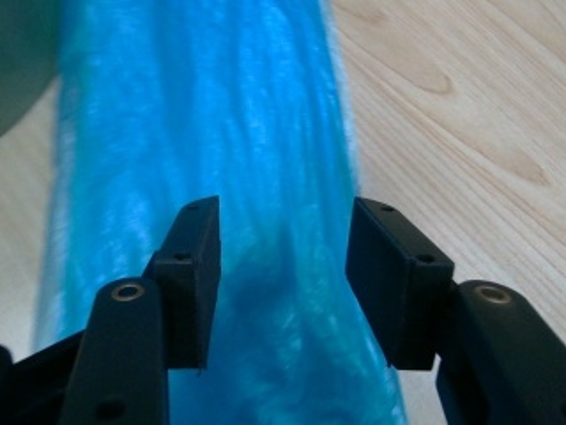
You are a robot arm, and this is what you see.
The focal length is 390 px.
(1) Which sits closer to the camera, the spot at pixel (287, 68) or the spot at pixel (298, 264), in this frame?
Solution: spot at pixel (298, 264)
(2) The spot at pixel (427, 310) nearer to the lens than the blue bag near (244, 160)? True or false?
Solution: true
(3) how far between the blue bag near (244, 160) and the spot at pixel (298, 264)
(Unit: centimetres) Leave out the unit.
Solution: 4.2
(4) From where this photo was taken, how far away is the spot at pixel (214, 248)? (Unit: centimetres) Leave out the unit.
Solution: 9.3
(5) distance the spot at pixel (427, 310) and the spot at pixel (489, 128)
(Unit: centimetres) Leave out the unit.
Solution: 11.5
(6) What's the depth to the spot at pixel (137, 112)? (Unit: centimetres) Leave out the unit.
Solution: 13.8
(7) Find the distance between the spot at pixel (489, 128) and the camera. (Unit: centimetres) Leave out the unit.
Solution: 16.1
